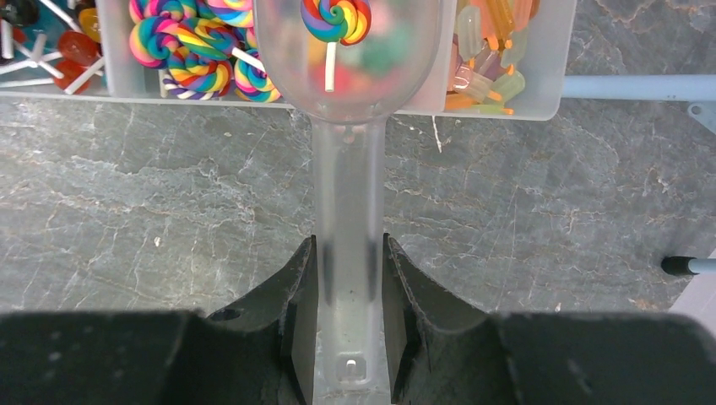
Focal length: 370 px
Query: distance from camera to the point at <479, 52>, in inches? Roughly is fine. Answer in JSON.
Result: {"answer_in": 8}
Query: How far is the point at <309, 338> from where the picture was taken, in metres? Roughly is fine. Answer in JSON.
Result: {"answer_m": 0.10}
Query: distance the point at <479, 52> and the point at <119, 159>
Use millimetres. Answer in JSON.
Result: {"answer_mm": 209}
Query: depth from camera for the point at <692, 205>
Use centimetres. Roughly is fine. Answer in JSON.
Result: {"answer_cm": 35}
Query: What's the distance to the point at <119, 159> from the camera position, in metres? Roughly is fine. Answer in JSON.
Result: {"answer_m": 0.19}
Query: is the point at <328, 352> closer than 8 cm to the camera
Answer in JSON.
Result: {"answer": false}
